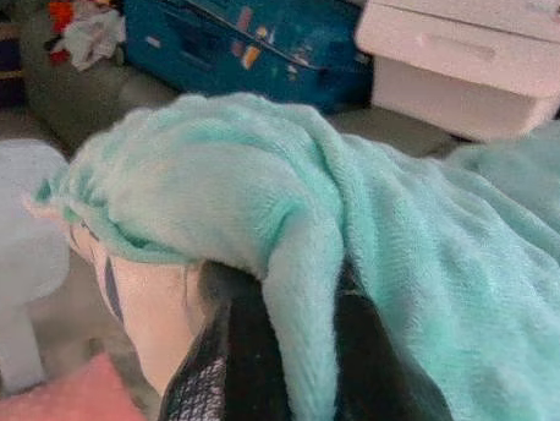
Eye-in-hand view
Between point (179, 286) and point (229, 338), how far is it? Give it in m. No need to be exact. 0.04
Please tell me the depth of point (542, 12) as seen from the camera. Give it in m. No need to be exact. 0.86
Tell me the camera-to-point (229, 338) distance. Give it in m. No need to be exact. 0.06
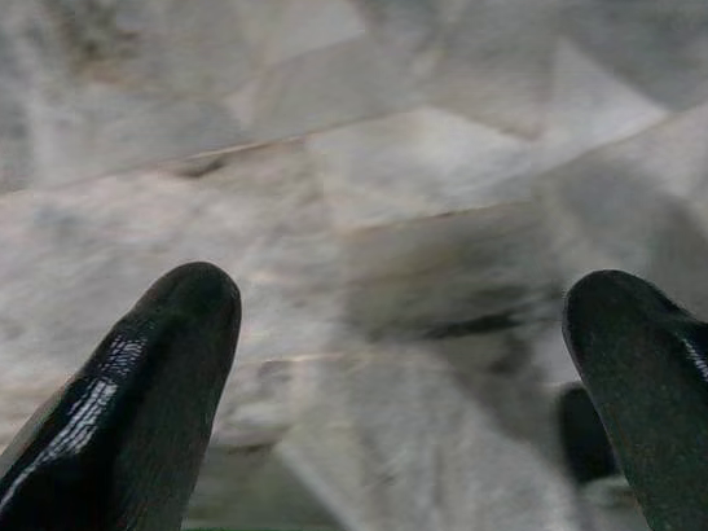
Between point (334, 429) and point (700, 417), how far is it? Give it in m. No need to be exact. 0.69
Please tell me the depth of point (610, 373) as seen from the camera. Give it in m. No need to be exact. 0.09
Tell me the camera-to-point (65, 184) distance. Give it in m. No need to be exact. 0.89
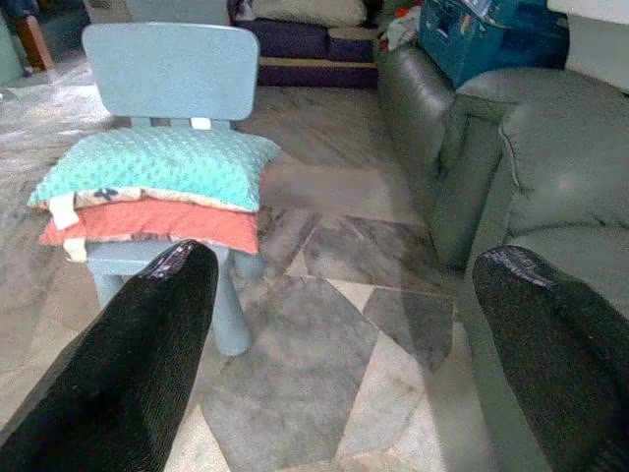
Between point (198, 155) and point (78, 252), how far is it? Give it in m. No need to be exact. 0.32
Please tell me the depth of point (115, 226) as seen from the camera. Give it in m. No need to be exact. 0.81
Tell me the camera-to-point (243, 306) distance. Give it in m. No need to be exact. 1.12
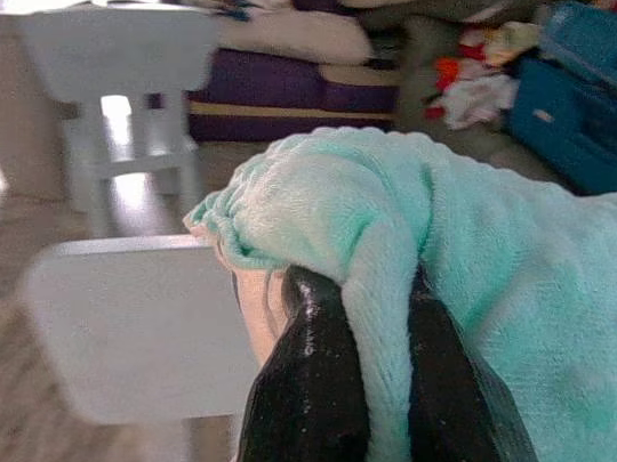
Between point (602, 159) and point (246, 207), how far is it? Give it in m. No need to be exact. 0.99
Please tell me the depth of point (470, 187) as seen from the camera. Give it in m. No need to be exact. 0.12
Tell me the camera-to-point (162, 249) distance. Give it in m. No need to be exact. 0.40
